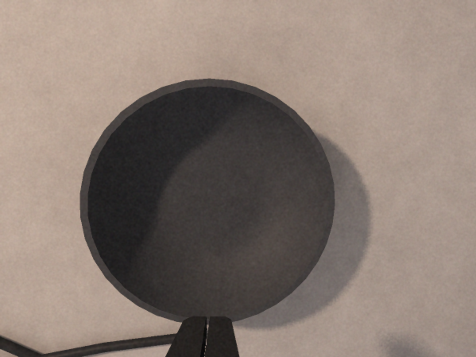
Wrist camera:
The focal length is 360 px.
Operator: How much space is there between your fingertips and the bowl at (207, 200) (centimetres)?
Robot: 9.1
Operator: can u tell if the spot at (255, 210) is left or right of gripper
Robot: right
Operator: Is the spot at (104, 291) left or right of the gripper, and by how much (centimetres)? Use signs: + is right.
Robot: -6.3
